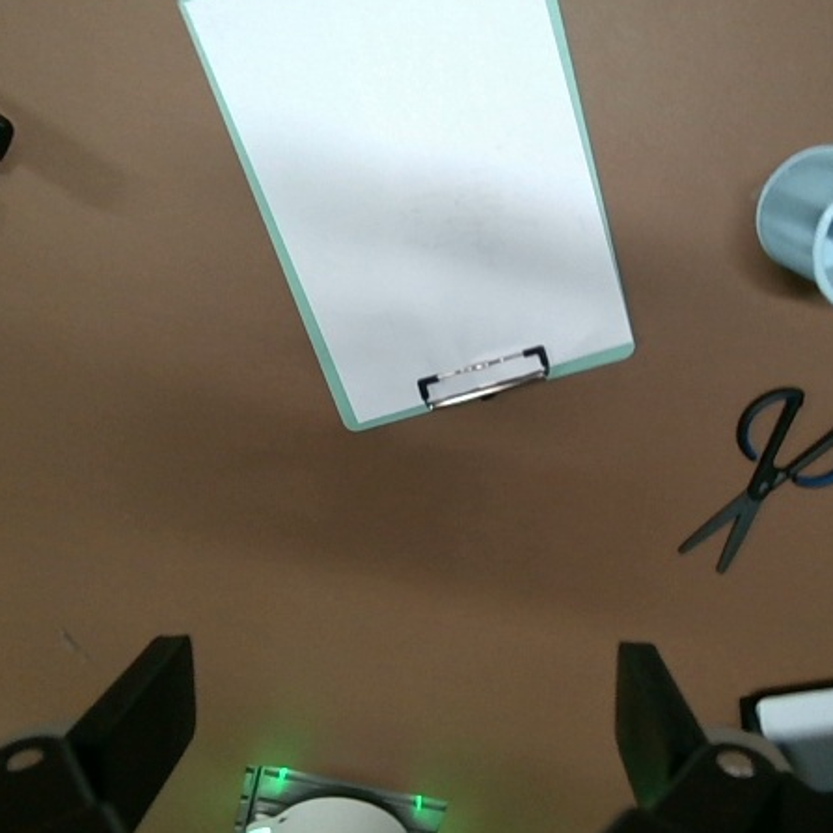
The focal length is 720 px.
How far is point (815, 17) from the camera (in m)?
0.437
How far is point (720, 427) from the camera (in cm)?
54.0
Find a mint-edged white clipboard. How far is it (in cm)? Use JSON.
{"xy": [394, 81], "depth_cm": 45.4}
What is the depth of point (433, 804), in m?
0.694
